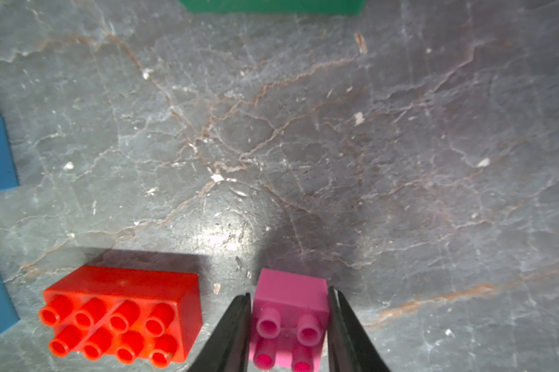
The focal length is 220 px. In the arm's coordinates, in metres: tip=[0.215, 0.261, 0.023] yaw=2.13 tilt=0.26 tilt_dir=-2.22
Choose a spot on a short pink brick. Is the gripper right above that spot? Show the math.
Short pink brick: pixel (291, 336)
Spot straight below the gripper: (297, 314)
Offset right in the picture ≈ -0.002 m
Offset up in the picture ≈ -0.001 m
Picture right, in the arm's axes = (cos(yaw), sin(yaw)) = (cos(2.13), sin(2.13)) = (-0.531, 0.848)
Picture up, in the arm's axes = (-sin(yaw), cos(yaw)) = (-0.848, -0.531)
Move = offset right · picture right + offset up · picture up = -0.002 · (-0.531, 0.848) + (-0.001) · (-0.848, -0.531) = (0.002, -0.001) m
Target = tip + move = (0.215, 0.261) + (0.002, -0.001) = (0.217, 0.260) m
Length of the move = √(0.002² + (-0.001)²) = 0.002 m
Lined up (within 0.02 m)? 0.002 < 0.02, so yes
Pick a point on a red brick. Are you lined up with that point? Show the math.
Red brick: pixel (124, 316)
Spot straight below the gripper: (297, 314)
Offset right in the picture ≈ -0.073 m
Offset up in the picture ≈ 0.000 m
Picture right, in the arm's axes = (cos(yaw), sin(yaw)) = (cos(2.13), sin(2.13)) = (-0.531, 0.848)
Picture up, in the arm's axes = (-sin(yaw), cos(yaw)) = (-0.848, -0.531)
Move = offset right · picture right + offset up · picture up = -0.073 · (-0.531, 0.848) + 0.000 · (-0.848, -0.531) = (0.039, -0.062) m
Target = tip + move = (0.215, 0.261) + (0.039, -0.062) = (0.254, 0.199) m
Length of the move = √(0.039² + (-0.062)²) = 0.073 m
Lined up (within 0.02 m)? 0.073 ≥ 0.02, so no
